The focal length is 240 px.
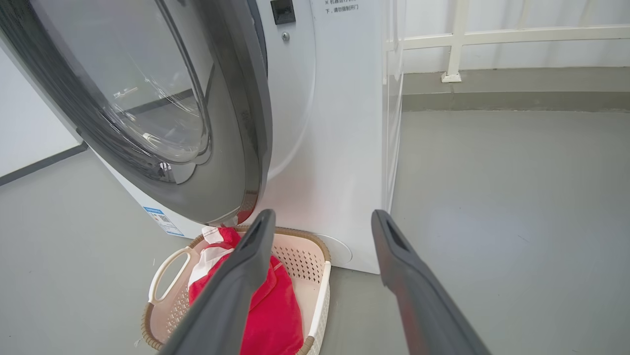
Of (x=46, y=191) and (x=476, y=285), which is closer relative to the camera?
(x=476, y=285)

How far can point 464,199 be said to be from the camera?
0.604 metres

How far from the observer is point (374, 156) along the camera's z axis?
293 mm

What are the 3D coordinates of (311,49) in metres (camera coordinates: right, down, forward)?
(-0.004, -0.131, 0.246)

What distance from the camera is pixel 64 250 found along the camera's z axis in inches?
29.28

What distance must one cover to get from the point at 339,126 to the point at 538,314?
456mm

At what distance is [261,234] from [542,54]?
1390 mm

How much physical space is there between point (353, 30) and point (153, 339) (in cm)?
49.0

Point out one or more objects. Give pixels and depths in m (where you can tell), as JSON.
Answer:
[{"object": "white railing", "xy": [458, 39], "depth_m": 0.896}, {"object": "door", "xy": [231, 122]}]

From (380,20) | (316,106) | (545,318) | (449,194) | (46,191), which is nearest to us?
(380,20)

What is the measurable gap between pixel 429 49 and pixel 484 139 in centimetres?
47.2

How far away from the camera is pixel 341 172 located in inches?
12.75

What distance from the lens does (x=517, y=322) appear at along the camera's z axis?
38.1 cm

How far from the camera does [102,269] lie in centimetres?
64.5

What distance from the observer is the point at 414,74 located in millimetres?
1077

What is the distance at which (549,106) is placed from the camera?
2.787ft

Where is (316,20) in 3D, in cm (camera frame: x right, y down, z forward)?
(0.1, -14.3, 21.8)

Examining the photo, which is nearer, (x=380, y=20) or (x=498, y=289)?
(x=380, y=20)
